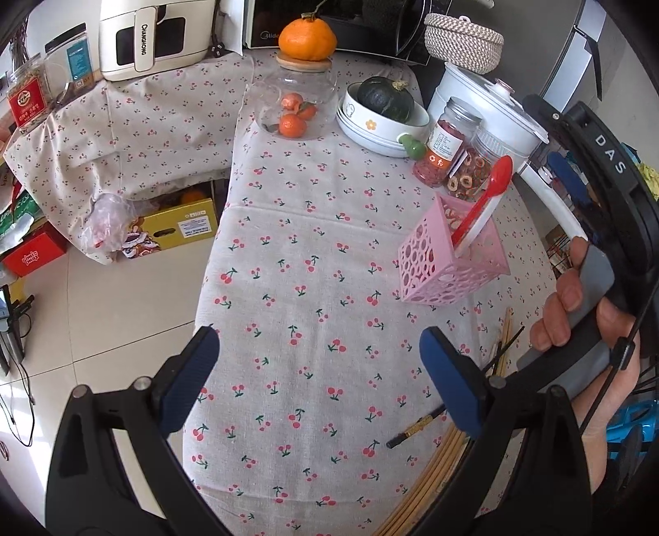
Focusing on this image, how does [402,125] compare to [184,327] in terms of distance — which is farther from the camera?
[184,327]

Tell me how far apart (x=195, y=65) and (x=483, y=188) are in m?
0.586

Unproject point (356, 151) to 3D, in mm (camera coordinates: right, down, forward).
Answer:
(61, -172, 377)

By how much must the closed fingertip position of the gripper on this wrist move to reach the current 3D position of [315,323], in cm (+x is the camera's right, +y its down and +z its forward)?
(-0.2, 2.6, 10.3)

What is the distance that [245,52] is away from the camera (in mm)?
349

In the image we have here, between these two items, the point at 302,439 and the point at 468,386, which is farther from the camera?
the point at 302,439

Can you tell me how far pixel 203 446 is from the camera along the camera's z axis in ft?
0.504

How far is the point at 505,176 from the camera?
0.186 meters

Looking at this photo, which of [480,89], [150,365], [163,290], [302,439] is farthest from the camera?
[163,290]

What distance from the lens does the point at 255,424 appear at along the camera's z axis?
17.6 centimetres

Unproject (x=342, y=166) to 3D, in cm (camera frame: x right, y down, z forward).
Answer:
(3.5, -13.4, 35.0)

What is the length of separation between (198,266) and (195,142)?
0.952ft

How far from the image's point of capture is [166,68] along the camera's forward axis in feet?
0.959

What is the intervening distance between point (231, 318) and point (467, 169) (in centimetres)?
37.8

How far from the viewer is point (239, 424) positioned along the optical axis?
0.173m

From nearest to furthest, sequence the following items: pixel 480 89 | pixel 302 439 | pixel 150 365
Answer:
pixel 302 439
pixel 480 89
pixel 150 365

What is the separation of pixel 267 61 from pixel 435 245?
455 mm

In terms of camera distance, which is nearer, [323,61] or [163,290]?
[323,61]

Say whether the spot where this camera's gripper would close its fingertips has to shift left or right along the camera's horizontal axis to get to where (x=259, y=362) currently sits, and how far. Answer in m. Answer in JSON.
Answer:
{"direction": "left", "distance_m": 0.051}

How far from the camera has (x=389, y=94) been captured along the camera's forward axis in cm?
31.7

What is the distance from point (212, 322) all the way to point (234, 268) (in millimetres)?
60

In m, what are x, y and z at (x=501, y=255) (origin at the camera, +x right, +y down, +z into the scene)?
(0.172, -0.004, 0.193)

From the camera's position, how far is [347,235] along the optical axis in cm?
29.0

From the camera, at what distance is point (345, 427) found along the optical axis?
18.6 cm

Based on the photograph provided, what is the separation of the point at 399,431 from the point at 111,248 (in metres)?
0.554

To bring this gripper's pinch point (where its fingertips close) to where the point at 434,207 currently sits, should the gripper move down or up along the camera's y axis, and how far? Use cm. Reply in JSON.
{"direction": "up", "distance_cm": 8.2}

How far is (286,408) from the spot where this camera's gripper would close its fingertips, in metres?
0.112
